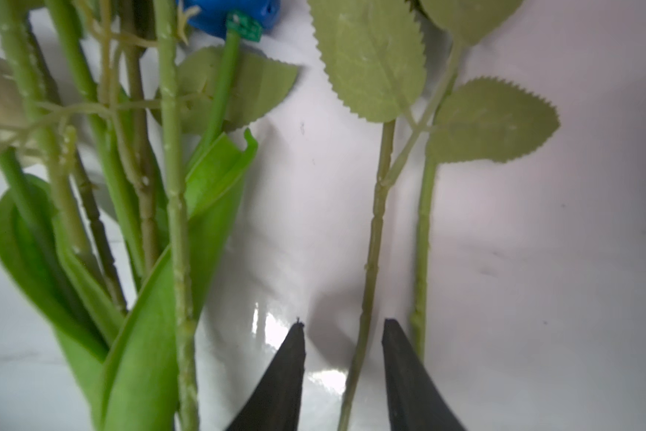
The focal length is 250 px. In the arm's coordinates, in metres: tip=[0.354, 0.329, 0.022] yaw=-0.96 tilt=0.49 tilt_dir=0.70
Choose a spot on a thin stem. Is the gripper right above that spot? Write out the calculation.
Thin stem: at (373, 236)
Spot straight below the gripper: (344, 333)
Error right in the image: about 0.011 m
Error up in the image: about 0.037 m
Image right, in the arm's axes = (cos(yaw), sin(yaw)) = (cos(-0.96), sin(-0.96)) = (0.574, -0.819)
Image up, in the arm's axes = (-sin(yaw), cos(yaw)) = (0.819, 0.574)
Move = error right * image right + error up * image up = 0.011 * (0.574, -0.819) + 0.037 * (0.819, 0.574) = (0.037, 0.012) m
Target = tip + move = (0.354, 0.329) + (0.037, 0.012) = (0.391, 0.341) m
Distance to move = sqrt(0.037^2 + 0.012^2) = 0.039 m
Lined up (within 0.02 m)? 0.039 >= 0.02, so no
